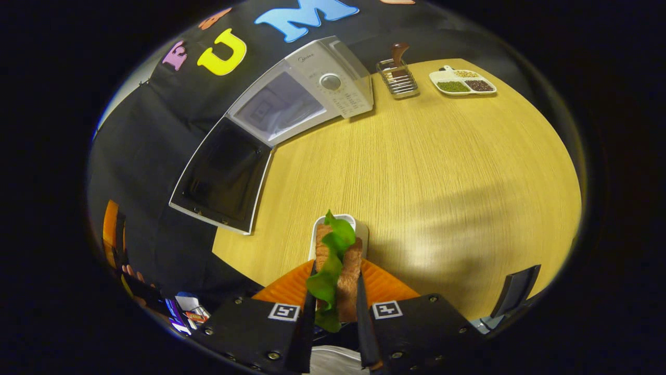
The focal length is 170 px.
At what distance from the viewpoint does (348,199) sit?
0.933 feet

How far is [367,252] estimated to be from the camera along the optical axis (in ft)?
0.729

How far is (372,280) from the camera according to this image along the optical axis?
100mm

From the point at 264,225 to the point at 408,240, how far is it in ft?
1.112

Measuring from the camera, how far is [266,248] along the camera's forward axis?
0.349 m

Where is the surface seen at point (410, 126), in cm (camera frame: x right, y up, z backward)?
(14.6, 14.0, -27.4)

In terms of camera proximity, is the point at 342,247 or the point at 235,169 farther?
the point at 235,169

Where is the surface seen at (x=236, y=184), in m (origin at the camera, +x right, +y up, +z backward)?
(-0.272, 0.021, -0.406)

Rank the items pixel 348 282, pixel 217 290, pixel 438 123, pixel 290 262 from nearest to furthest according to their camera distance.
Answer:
1. pixel 348 282
2. pixel 438 123
3. pixel 290 262
4. pixel 217 290

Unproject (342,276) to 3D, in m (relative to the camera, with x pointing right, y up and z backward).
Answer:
(0.006, -0.071, -0.108)

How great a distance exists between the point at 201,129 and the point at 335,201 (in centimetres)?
118.5

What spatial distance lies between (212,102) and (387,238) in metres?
1.096

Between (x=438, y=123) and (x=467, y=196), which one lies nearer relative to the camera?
(x=467, y=196)

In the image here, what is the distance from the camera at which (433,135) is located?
23.8 cm

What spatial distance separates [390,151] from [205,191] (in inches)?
16.67

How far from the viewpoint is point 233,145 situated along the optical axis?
42.2 centimetres

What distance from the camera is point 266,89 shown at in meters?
0.325

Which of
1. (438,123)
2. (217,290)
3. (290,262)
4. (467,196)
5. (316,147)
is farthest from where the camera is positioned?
(217,290)

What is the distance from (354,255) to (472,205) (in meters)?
0.172

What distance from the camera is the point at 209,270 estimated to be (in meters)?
0.719

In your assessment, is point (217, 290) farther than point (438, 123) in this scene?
Yes

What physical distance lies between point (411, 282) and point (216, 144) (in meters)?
0.555

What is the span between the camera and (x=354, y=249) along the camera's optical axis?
12.5cm
